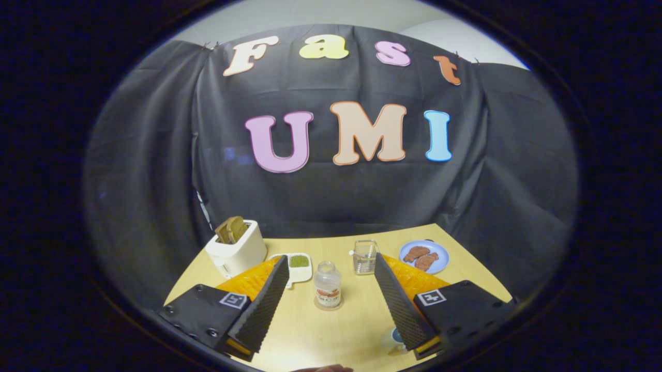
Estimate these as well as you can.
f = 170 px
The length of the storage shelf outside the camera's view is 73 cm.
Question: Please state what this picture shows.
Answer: The picture shows a fisheye view of two gripper jaws over a light wooden table with several food-related items, in front of a dark curtain bearing colourful letters.

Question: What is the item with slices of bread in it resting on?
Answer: The white toaster holding the bread is on the table.

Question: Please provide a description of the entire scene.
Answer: A light-coloured table holds a white toaster with bread, a white dish of something green, a clear jar with a label, a small transparent container and a blue plate with brown pieces of food. Two dark and orange gripper jaws extend into view from the lower left and lower right. Behind the table hangs a dark curtain with colourful letters that read "Fast UMI".

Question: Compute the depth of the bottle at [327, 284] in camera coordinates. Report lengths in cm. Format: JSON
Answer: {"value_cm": 30.7}

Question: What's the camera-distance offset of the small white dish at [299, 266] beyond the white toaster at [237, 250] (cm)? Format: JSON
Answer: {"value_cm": 12.9}

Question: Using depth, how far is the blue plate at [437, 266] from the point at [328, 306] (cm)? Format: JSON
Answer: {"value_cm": 39.5}

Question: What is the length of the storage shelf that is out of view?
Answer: 73 cm

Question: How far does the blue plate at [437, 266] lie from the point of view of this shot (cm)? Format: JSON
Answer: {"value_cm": 46.1}

